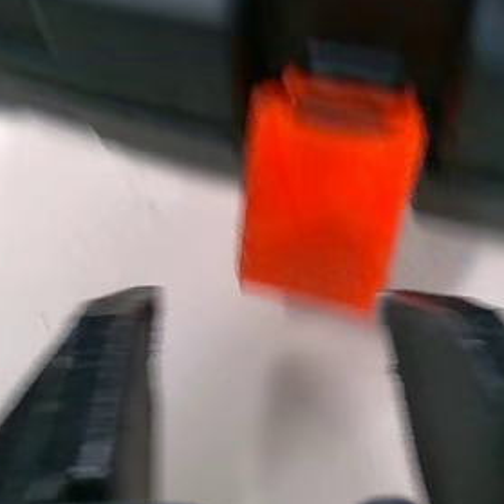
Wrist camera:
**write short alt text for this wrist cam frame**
A blurry bright orange-red block-like object near a pale surface, with dark gripper fingers at the lower edges.

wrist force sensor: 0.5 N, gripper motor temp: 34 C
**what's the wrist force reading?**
The wrist force sensor reads 0.5 N.

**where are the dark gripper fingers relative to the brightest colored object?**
The gripper fingers are below it in the frame, one toward the left and one toward the right.

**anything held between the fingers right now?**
Nothing visible between the fingertips

**Tell me the distance from the viewpoint to the object @ (331,197). Use metres.**
0.113 metres.

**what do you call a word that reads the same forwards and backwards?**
A palindrome

